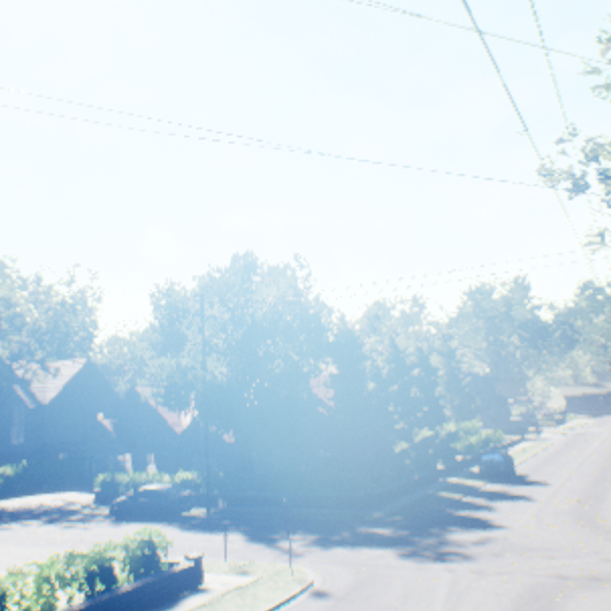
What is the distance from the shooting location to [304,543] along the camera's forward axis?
29540 mm

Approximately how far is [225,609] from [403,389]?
29889 millimetres

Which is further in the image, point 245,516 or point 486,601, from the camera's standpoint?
point 245,516

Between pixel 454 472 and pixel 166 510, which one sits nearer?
pixel 166 510

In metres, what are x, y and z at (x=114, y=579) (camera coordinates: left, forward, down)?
(5.71, 20.52, 7.71)

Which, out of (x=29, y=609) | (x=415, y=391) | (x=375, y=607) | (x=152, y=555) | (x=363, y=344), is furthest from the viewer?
(x=415, y=391)

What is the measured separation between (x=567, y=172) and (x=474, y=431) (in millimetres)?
37557

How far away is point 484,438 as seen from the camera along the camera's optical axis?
66942 millimetres

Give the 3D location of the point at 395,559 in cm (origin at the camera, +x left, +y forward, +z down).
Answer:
(-301, 2580, 863)

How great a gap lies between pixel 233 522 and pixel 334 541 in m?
7.82

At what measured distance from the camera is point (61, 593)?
75.8 feet

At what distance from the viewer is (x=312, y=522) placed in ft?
113

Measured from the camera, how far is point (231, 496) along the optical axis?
4097 centimetres

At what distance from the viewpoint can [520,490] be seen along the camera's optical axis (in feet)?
138

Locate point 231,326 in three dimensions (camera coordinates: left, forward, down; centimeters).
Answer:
(544, 4686, 115)

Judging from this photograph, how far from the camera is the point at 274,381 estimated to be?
43717mm

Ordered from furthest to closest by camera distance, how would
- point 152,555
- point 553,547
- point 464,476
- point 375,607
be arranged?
point 464,476
point 553,547
point 152,555
point 375,607

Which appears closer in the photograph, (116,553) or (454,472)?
(116,553)

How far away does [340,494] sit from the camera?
3806 cm

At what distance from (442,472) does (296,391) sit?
13.6 metres

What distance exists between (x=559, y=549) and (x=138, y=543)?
14966mm

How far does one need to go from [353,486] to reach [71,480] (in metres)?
31.7
